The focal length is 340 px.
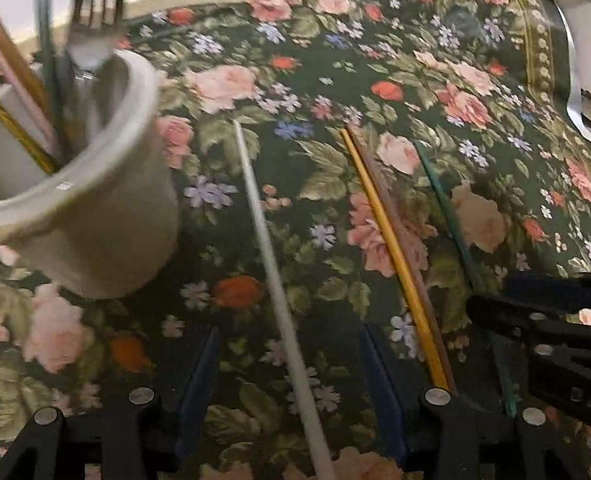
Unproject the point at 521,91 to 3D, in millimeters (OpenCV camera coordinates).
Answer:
(271, -180, 311)

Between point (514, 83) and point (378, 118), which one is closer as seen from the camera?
point (378, 118)

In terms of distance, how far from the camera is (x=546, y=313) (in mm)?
119

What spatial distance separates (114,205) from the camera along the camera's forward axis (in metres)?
0.10

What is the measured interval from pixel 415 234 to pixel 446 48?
10.44 inches

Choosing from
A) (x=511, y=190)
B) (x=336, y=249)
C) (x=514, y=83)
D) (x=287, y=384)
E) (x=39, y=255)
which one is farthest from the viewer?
(x=514, y=83)

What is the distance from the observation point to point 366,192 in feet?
0.67

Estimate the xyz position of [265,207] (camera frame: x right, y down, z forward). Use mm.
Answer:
(-17, -19, 190)

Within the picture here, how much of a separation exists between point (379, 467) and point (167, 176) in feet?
0.56

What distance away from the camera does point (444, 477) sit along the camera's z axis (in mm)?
49

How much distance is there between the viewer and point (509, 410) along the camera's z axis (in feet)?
0.49

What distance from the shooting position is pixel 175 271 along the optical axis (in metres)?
0.17

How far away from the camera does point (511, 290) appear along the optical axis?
157 millimetres

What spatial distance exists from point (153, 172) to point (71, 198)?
44 mm

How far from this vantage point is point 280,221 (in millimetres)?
187

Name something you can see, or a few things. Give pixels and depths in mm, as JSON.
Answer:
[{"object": "green chopstick", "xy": [444, 199], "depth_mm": 210}, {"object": "pale ceramic holder", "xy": [69, 211], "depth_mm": 83}, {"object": "white chopstick", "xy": [279, 299], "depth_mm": 165}, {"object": "fork", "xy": [94, 23], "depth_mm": 97}, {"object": "table", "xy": [482, 56], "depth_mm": 309}, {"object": "yellow chopstick", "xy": [394, 254], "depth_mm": 185}]

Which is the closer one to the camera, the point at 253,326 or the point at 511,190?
the point at 253,326

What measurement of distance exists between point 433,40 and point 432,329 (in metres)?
0.32
